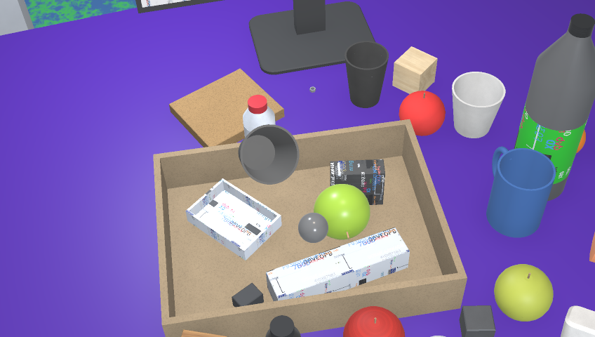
the bottle at (560, 99) compared to the spot at pixel (423, 132), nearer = bottle at (560, 99)
nearer to lens (the mug at (516, 202) / the cup at (363, 78)) = mug
farthest of the spot at pixel (57, 45) and the spot at pixel (528, 277) = spot at pixel (57, 45)
camera-to-spot at pixel (266, 15) distance (centimeters) = 153
the box at (361, 177) distance from lens (centimeters) = 116
the spot at pixel (72, 89) camera range (centimeters) = 142
the spot at pixel (501, 88) camera range (centimeters) = 127
